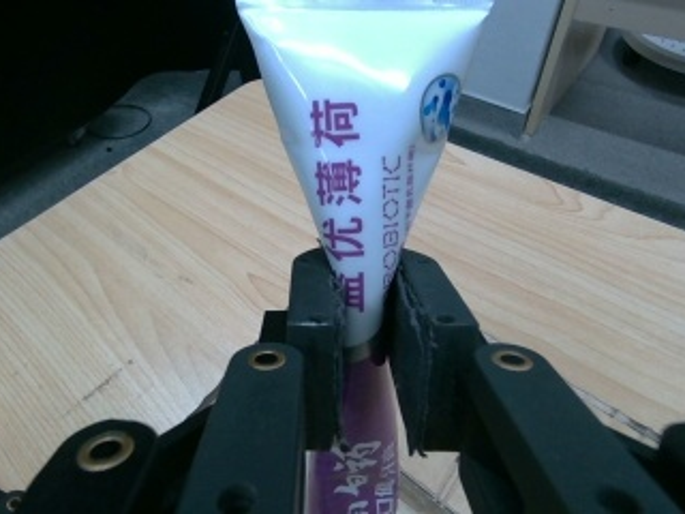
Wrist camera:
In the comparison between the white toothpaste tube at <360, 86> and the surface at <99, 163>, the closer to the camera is the white toothpaste tube at <360, 86>.
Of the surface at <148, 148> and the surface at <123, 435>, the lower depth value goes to the surface at <123, 435>.
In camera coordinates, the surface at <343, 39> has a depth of 2.7in.
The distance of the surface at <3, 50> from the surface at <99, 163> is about 14.8in.
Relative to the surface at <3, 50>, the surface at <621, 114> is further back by 11.3in.
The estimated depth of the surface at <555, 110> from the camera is 55.5in.
